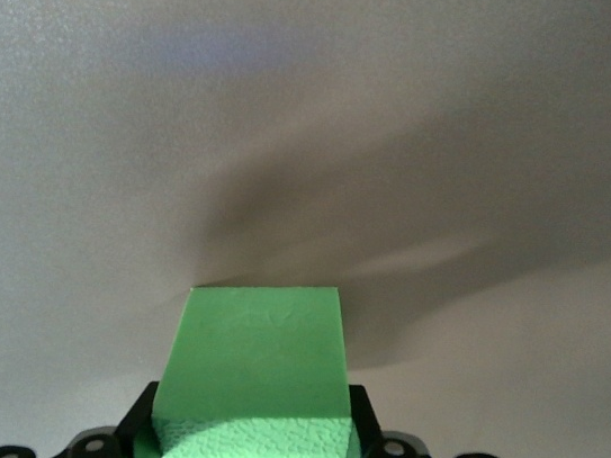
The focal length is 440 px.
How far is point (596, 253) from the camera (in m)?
0.163
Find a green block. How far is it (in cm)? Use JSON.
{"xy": [251, 410], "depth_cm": 13.0}
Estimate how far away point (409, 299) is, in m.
0.179
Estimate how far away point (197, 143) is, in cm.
13.4
